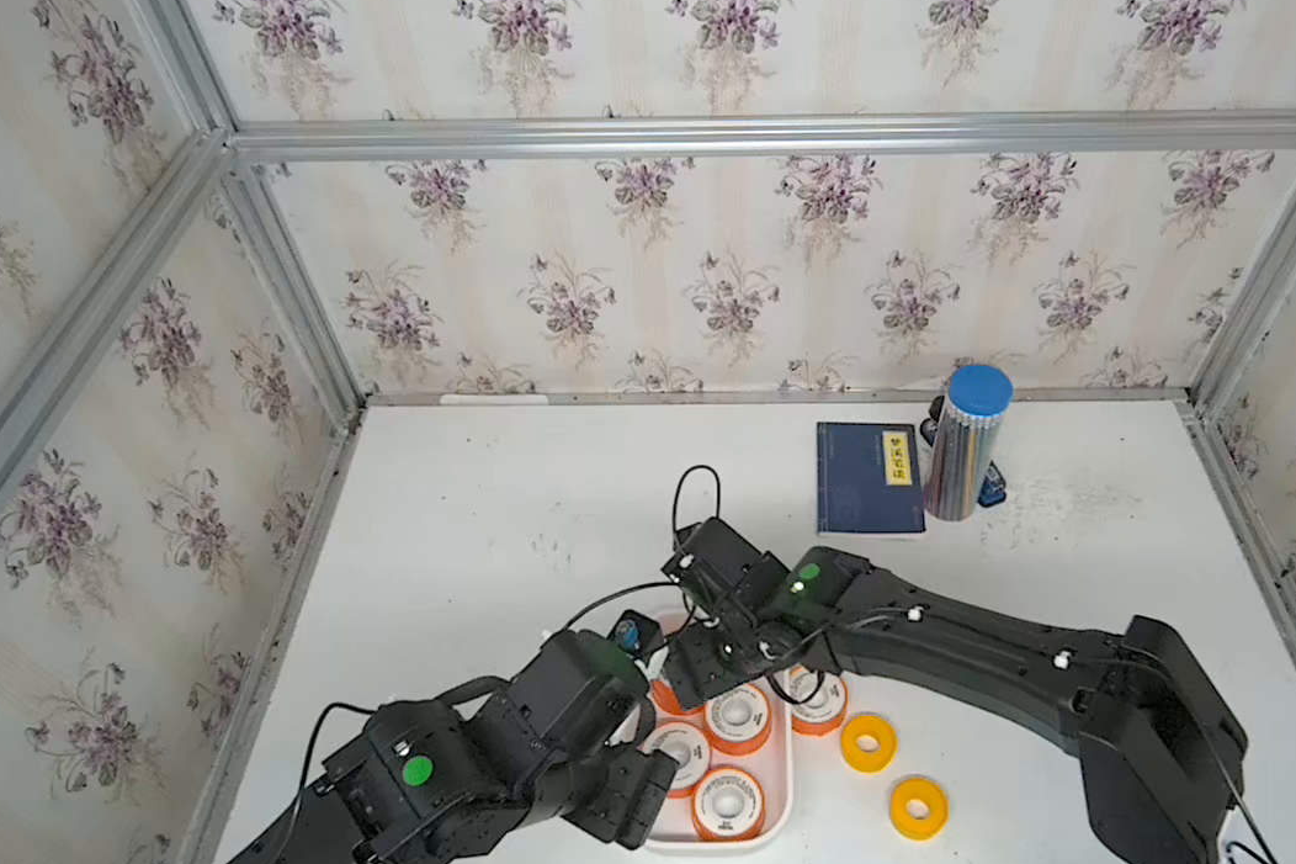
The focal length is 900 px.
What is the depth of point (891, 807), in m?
0.868
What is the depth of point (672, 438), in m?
1.204
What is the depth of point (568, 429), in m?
1.222
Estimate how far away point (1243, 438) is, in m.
1.219
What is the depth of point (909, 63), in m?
0.944
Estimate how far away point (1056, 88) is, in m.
0.969
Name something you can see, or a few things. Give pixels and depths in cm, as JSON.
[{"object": "silver cylinder blue lid", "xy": [966, 454], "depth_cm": 100.9}, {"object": "dark blue booklet", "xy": [867, 473], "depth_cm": 114.0}]
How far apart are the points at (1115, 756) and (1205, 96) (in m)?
0.809
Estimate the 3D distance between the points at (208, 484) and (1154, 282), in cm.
114.6
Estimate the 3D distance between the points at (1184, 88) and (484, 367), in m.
0.909
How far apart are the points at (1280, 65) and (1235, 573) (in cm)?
56.2
